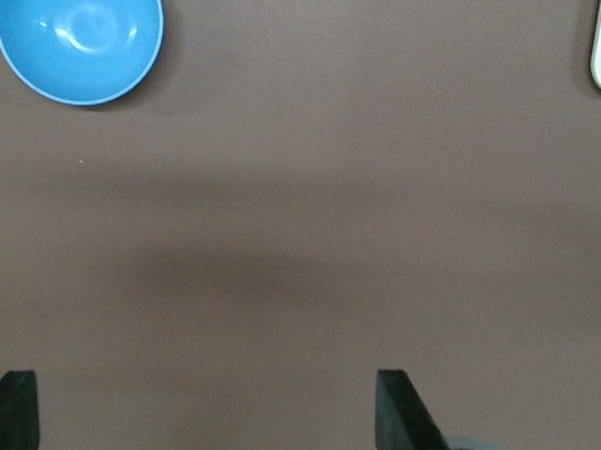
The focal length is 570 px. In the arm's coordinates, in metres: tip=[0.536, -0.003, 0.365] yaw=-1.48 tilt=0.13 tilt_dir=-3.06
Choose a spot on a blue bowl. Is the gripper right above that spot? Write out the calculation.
Blue bowl: at (79, 5)
Going straight down, the gripper lands at: (234, 147)
Error right in the image ≈ -0.131 m
Error up in the image ≈ 0.129 m
Image right, in the arm's axes = (cos(yaw), sin(yaw)) = (cos(-1.48), sin(-1.48)) = (0.091, -0.996)
Image up, in the arm's axes = (-sin(yaw), cos(yaw)) = (0.996, 0.091)
Move = error right * image right + error up * image up = -0.131 * (0.091, -0.996) + 0.129 * (0.996, 0.091) = (0.117, 0.142) m
New position = tip + move = (0.536, -0.003) + (0.117, 0.142) = (0.653, 0.139) m
Length of the move = sqrt(0.117^2 + 0.142^2) = 0.184 m
Lined up (within 0.02 m)? 0.184 >= 0.02, so no
